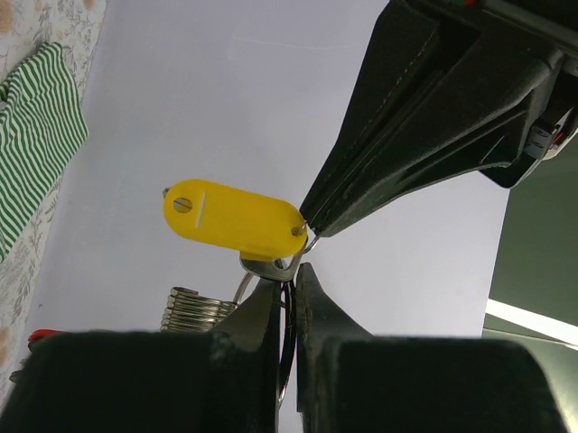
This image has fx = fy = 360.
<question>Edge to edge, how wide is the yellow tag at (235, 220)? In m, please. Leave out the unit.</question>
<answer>0.019</answer>
